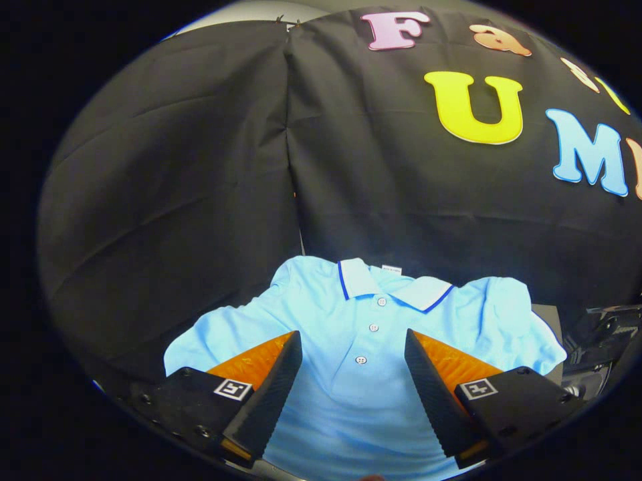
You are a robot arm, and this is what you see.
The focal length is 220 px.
depth from camera for the big black cloth wall seen at (192, 174)
[A] 226 mm
[B] 339 mm
[C] 507 mm
[D] 151 mm
Answer: [C]
Give me the depth of pixel (467, 314).
[A] 346 mm
[B] 173 mm
[C] 86 mm
Answer: [B]
How far from the camera would you say pixel (520, 163) is?
[A] 418 mm
[B] 711 mm
[C] 245 mm
Answer: [A]
